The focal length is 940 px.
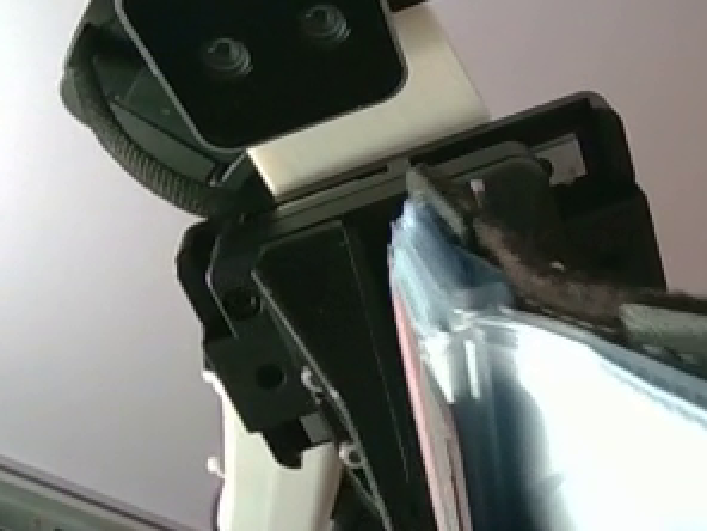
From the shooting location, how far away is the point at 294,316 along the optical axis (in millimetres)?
170

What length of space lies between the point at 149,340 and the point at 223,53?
0.70 metres

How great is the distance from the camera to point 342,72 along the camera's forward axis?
0.581 feet

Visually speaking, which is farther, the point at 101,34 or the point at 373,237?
the point at 101,34

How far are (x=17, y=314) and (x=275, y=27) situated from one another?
71.9 centimetres

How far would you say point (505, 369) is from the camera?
85 mm

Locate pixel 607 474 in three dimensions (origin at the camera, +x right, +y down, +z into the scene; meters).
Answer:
(0.021, 0.017, 0.076)

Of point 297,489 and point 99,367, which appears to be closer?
point 297,489

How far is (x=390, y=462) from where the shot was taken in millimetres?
149

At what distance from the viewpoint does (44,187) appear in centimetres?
79.2

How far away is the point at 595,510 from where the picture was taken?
0.256 ft

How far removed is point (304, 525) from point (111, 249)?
0.40 meters

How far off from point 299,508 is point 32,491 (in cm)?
48.6

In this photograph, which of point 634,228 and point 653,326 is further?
point 634,228

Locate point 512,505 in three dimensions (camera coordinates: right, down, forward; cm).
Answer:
(1.5, 2.3, 8.9)

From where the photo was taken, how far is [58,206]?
79.8 centimetres

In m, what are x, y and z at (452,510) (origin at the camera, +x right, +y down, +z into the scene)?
(0.010, 0.024, 0.092)

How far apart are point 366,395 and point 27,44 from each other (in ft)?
2.20

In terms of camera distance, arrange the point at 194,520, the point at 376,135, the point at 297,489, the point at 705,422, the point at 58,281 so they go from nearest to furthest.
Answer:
the point at 705,422 < the point at 376,135 < the point at 297,489 < the point at 58,281 < the point at 194,520

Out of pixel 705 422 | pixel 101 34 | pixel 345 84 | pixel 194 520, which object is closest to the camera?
pixel 705 422

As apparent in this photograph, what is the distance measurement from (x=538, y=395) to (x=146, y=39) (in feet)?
0.36

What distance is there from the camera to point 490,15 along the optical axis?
2.490ft

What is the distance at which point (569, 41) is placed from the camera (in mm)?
767
